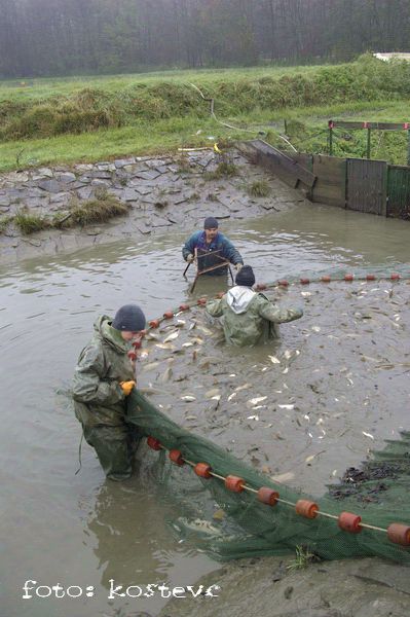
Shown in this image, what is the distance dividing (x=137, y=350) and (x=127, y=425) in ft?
9.13

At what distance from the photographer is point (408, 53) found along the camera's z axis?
1409 inches

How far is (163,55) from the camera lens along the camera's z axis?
39.9 m

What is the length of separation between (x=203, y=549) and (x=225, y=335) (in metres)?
3.82

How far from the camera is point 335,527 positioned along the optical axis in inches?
160

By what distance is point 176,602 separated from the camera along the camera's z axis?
4.41 m

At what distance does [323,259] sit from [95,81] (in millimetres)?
17241

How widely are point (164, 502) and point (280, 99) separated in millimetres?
21889

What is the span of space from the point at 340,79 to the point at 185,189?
1376cm

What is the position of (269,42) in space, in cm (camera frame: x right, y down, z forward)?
(412, -1689, 3884)

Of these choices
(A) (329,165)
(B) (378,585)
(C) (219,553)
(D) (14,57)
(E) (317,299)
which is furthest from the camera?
(D) (14,57)

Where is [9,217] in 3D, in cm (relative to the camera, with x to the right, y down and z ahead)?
(-474, -221, 1484)

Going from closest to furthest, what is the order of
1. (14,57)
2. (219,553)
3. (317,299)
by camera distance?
(219,553)
(317,299)
(14,57)

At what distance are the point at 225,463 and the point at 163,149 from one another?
15.1m

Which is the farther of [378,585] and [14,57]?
[14,57]

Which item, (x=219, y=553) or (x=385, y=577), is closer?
(x=385, y=577)

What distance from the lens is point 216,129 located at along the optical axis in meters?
20.8

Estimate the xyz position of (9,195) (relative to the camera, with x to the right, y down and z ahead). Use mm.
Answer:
(-5006, -2885, 15664)

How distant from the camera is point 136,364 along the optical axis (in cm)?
808

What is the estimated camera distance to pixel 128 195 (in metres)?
16.5

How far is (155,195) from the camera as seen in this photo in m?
16.7

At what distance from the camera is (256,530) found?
4594 mm

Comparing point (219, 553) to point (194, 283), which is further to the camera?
point (194, 283)
